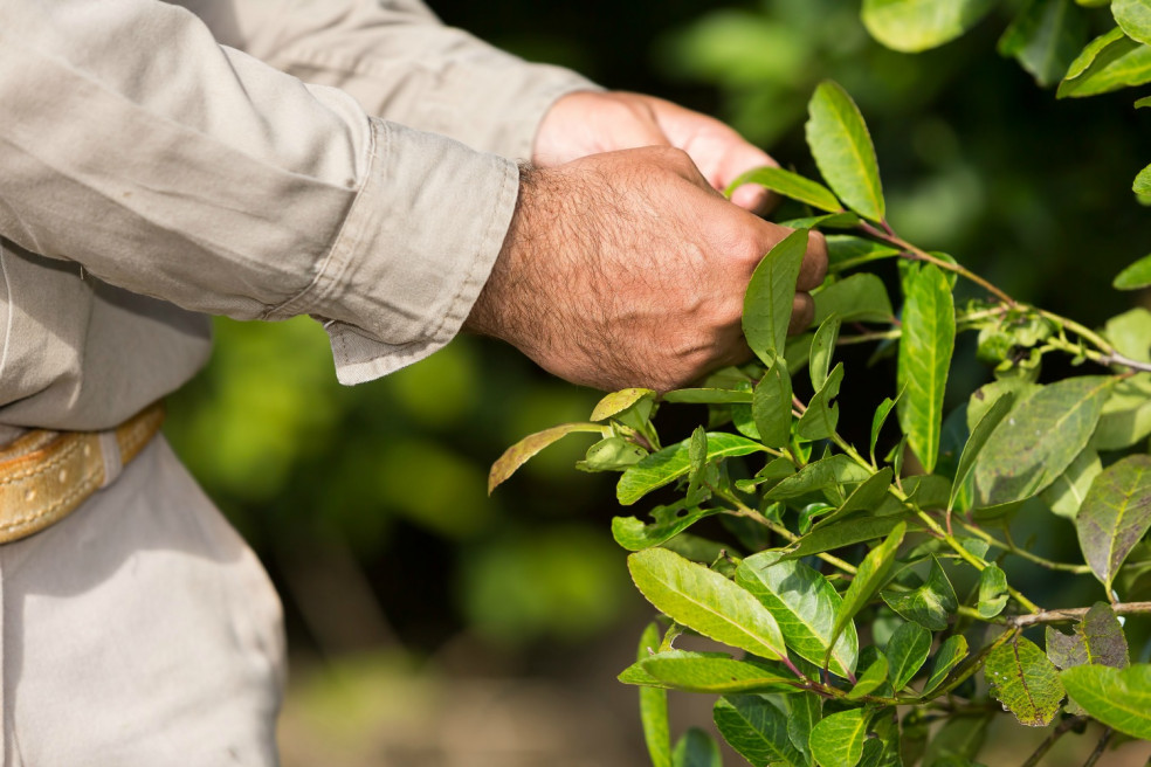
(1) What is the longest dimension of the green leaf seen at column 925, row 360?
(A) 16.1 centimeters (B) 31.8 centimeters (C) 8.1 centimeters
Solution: C
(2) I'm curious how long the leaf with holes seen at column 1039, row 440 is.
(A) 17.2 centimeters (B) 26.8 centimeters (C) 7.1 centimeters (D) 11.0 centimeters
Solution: C
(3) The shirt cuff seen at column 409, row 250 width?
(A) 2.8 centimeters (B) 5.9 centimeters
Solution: B
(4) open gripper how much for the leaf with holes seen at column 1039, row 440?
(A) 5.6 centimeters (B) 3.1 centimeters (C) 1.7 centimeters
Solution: B
